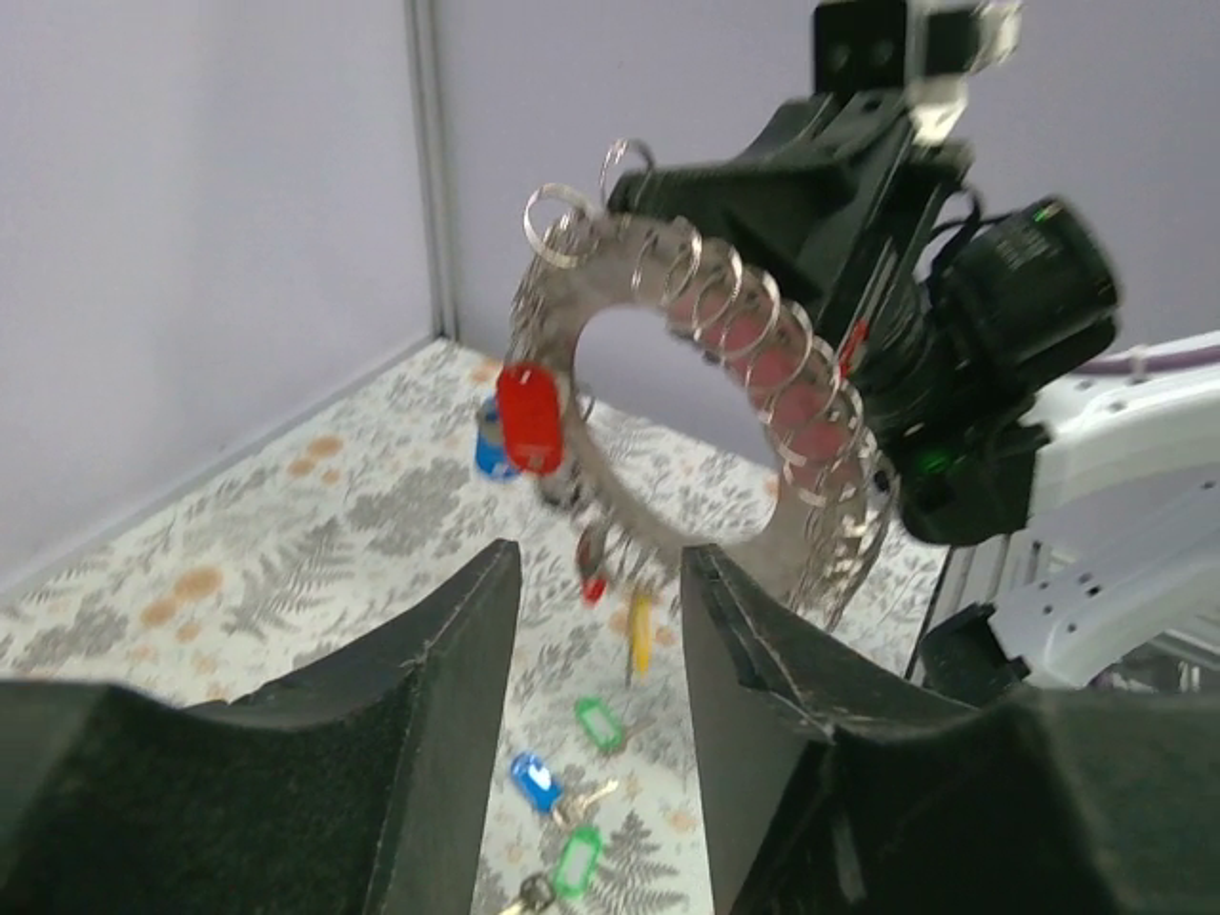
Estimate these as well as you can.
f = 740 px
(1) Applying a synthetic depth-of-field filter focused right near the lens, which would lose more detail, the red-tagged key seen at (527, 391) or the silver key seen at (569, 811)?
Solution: the silver key
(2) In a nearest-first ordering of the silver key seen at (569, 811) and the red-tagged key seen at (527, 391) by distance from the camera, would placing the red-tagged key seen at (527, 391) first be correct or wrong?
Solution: correct
